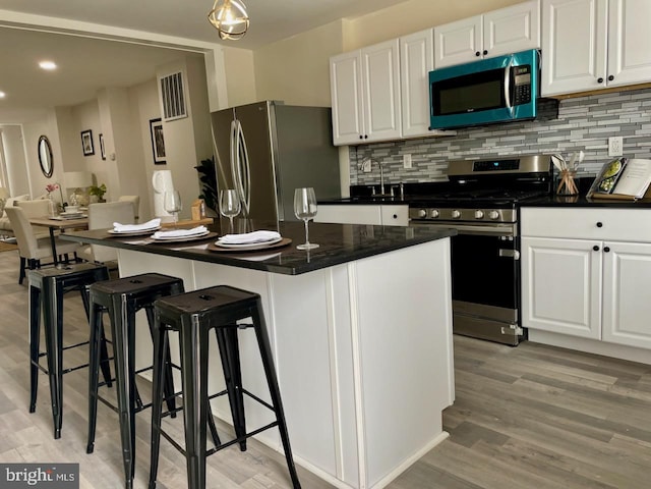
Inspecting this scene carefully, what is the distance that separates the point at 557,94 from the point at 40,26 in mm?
3694

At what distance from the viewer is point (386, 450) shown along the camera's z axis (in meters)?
1.81

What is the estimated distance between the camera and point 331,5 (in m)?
3.84

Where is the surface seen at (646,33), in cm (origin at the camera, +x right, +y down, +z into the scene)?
(166, -109, 258)

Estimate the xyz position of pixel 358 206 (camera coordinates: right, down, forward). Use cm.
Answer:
(25, -29, 380)

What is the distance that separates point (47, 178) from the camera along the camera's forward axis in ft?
32.7

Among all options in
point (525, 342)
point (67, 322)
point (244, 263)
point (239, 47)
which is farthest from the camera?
point (239, 47)

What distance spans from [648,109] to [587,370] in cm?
153

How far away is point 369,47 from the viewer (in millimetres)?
3844

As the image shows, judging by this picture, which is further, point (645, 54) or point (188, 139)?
point (188, 139)

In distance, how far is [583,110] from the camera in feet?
10.2

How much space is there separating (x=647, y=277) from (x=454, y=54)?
1.82m

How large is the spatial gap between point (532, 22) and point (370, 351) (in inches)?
91.6

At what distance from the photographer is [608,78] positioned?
2.72 meters

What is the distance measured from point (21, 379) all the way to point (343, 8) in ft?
11.2

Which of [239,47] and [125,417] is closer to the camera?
[125,417]

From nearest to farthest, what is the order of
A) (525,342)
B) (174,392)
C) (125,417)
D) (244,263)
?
(244,263)
(125,417)
(174,392)
(525,342)

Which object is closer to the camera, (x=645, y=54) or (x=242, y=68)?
(x=645, y=54)

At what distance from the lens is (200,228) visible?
2275 mm

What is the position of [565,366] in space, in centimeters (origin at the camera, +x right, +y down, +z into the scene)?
(131, 66, 272)

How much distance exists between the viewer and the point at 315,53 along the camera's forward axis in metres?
4.50

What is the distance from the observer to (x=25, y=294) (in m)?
5.17

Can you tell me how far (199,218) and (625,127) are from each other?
2.56m
